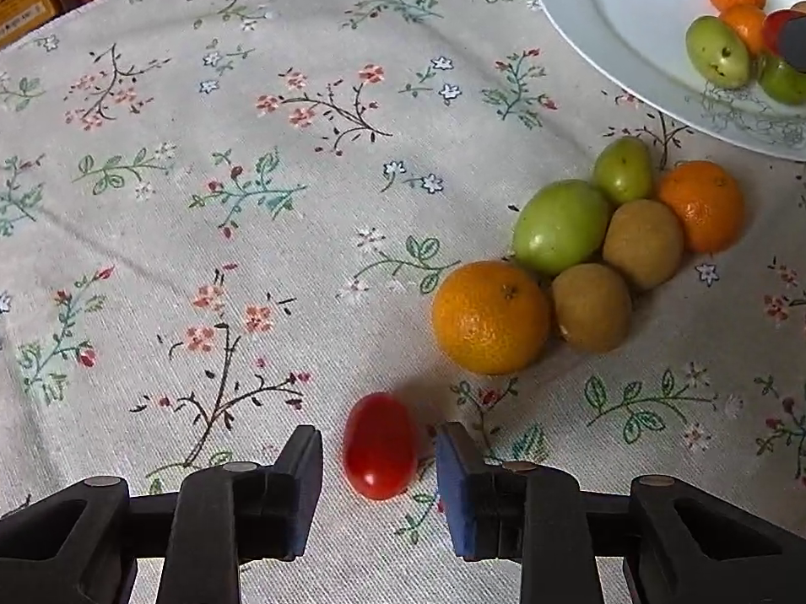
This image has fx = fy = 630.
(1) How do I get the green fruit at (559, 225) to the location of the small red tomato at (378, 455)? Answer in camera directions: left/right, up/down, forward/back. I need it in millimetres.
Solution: Left: 56mm, down: 63mm, back: 31mm
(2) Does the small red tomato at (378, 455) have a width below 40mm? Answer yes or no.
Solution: Yes
